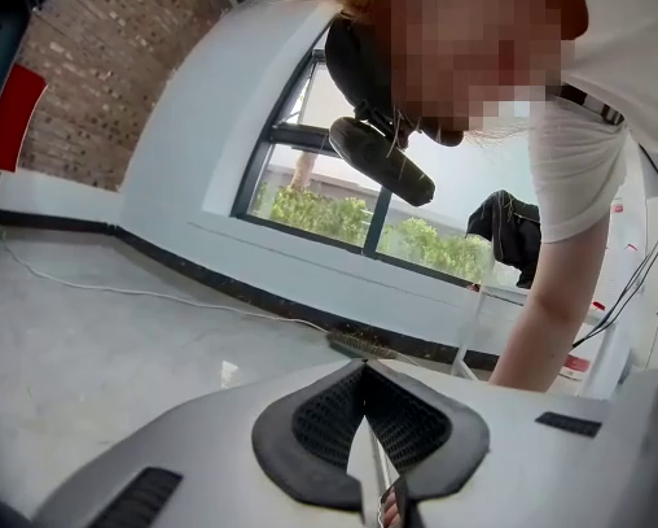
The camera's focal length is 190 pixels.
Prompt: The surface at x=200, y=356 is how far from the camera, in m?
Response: About 0.47 meters.

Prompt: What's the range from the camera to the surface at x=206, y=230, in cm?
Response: About 98 centimeters.

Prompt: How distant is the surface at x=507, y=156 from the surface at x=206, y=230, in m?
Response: About 2.02 meters.

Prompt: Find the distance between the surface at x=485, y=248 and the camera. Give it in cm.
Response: About 103 centimeters.

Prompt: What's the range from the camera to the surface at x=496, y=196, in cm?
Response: About 61 centimeters.

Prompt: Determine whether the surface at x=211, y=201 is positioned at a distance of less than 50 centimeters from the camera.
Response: No.

